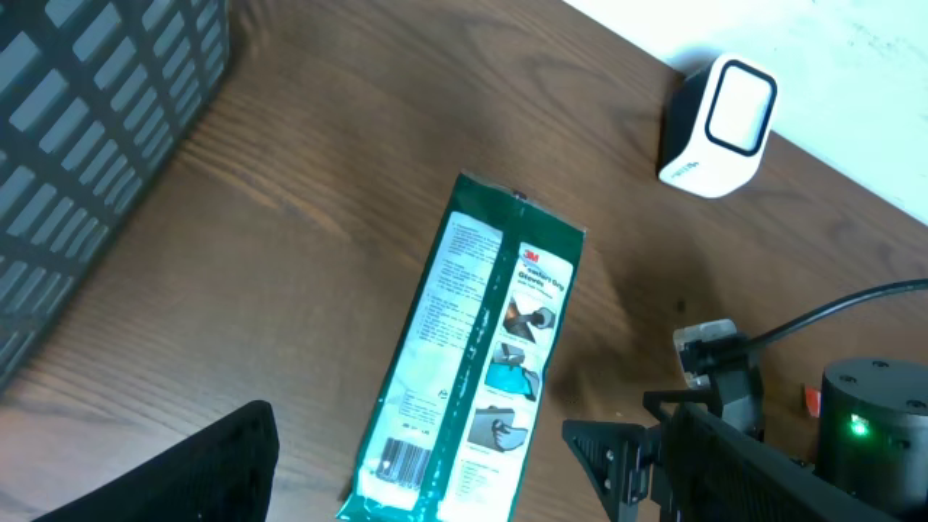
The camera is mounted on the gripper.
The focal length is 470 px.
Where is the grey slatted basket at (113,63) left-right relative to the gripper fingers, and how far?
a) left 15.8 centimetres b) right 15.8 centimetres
a) left 15.8 centimetres
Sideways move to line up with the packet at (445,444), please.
left 1.6 centimetres
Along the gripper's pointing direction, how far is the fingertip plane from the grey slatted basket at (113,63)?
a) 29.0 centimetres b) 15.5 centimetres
b) 15.5 centimetres
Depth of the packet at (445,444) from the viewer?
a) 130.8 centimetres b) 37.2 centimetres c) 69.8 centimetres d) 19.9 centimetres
b) 37.2 centimetres
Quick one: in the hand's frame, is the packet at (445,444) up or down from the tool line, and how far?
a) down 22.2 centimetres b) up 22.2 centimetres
a) down 22.2 centimetres
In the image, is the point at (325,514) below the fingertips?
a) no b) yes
b) yes
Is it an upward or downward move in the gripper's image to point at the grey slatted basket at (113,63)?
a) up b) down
a) up
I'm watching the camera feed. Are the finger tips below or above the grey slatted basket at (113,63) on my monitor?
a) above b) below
b) below
